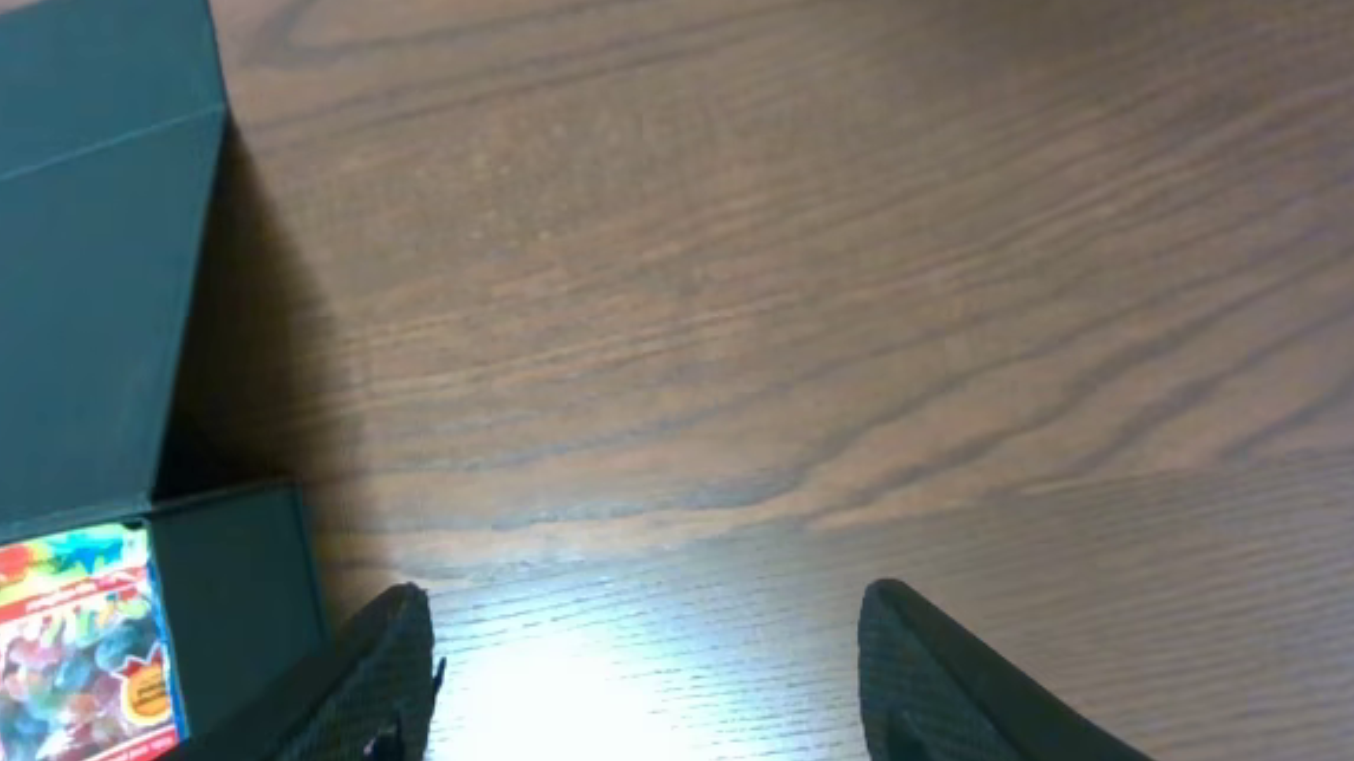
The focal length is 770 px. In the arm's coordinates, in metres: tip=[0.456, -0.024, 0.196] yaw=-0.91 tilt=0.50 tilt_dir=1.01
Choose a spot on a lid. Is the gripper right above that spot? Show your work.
Lid: at (57, 112)
Where the gripper would land: (733, 469)
Error right in the image ≈ -0.310 m
Error up in the image ≈ 0.156 m
Image right, in the arm's axes = (cos(yaw), sin(yaw)) = (cos(-0.91), sin(-0.91)) = (0.614, -0.790)
Image up, in the arm's axes = (-sin(yaw), cos(yaw)) = (0.790, 0.614)
Move = error right × image right + error up × image up = -0.310 × (0.614, -0.790) + 0.156 × (0.790, 0.614) = (-0.067, 0.341) m
Target = tip + move = (0.456, -0.024) + (-0.067, 0.341) = (0.389, 0.317) m
Distance to move = √((-0.067)² + 0.341²) = 0.348 m
Lined up (within 0.02 m)? 0.348 ≥ 0.02, so no
